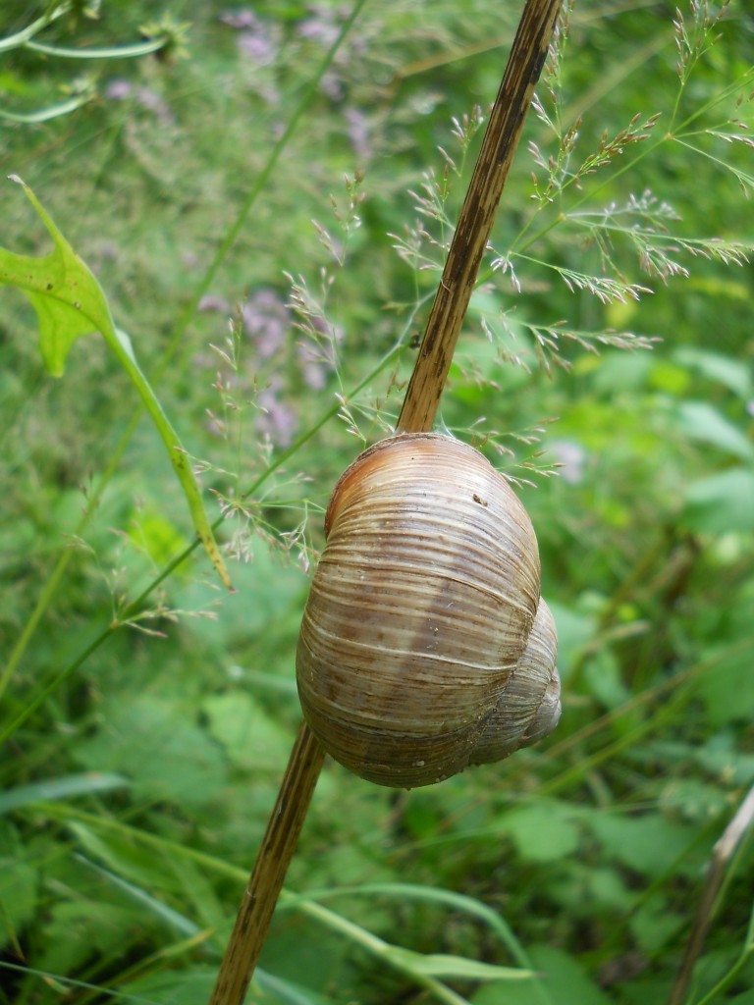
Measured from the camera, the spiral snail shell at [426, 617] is 141 mm away.
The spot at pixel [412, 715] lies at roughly 141 mm from the camera.
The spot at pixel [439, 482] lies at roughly 145 mm from the camera.
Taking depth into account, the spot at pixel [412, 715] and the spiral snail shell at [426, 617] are 11 mm apart.
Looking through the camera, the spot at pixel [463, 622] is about 142 mm away.
